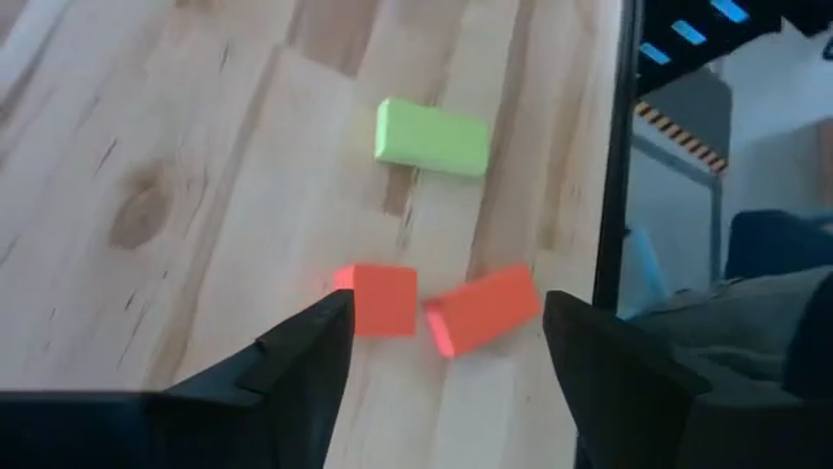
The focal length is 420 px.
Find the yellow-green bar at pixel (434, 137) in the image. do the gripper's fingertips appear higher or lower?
lower

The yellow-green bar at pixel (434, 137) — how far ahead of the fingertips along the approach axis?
12.9 centimeters

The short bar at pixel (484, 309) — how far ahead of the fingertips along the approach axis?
9.2 centimeters

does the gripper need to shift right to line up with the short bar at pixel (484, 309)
yes

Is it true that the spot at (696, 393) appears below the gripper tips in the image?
yes

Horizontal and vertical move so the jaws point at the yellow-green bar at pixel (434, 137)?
left by 0.3 centimeters, then up by 3.0 centimeters

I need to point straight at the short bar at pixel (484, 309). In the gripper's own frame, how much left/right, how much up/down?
right by 2.3 centimeters, then down by 5.1 centimeters

